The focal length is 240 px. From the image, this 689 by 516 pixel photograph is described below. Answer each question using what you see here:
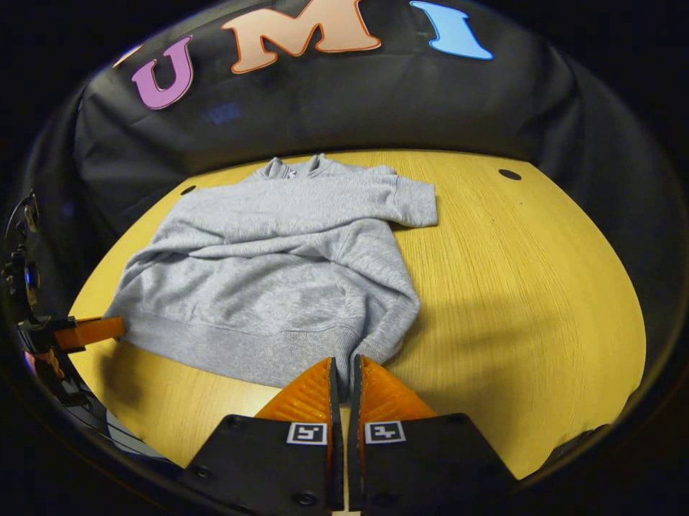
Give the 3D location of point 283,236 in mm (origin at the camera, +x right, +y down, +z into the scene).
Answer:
(-75, -30, 279)

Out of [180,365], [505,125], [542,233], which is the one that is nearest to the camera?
[180,365]

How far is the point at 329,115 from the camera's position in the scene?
48.4 cm

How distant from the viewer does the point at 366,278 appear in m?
0.225

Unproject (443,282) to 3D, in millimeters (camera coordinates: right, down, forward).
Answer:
(104, 28, 226)

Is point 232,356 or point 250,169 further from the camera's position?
point 250,169

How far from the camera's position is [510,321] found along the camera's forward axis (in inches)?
7.01

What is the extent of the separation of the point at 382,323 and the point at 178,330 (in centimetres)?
23.1

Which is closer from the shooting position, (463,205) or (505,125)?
(463,205)

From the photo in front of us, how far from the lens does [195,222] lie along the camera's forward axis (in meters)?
0.289

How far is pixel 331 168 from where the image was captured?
0.426 meters

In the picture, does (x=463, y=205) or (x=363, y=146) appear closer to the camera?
(x=463, y=205)

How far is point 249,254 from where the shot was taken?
268 millimetres

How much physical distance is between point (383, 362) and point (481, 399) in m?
0.097

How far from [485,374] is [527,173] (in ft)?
1.880

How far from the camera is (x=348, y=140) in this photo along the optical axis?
1.753 ft

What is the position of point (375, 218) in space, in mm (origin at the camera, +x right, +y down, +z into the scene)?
(38, -54, 273)

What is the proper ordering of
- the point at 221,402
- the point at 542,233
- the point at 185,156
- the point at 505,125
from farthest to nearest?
the point at 185,156 → the point at 505,125 → the point at 542,233 → the point at 221,402

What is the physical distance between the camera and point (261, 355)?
0.606 feet

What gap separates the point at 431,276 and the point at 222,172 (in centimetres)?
66.7

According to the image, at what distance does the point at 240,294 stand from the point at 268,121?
538mm

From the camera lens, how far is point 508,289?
8.06 inches

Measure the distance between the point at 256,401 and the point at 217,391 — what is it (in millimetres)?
43
